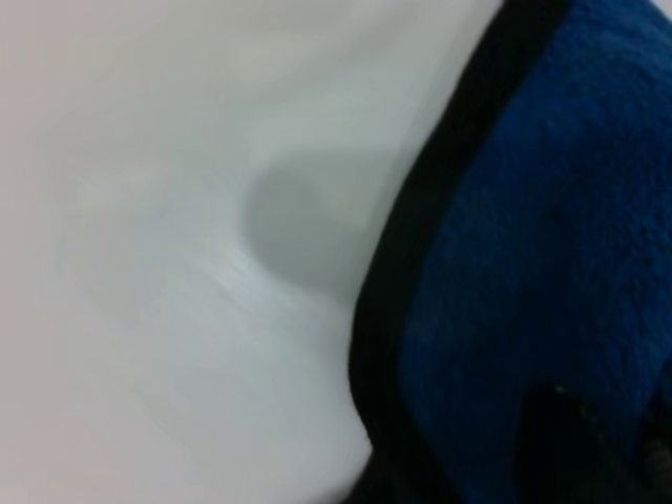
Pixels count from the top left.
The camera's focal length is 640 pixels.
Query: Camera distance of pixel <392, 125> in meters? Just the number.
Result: 0.126
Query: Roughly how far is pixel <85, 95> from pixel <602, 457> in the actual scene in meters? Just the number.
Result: 0.110
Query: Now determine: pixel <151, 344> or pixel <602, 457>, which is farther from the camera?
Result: pixel <151, 344>
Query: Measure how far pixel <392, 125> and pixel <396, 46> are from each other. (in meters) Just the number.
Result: 0.015
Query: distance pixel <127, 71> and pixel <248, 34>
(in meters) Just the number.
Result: 0.024
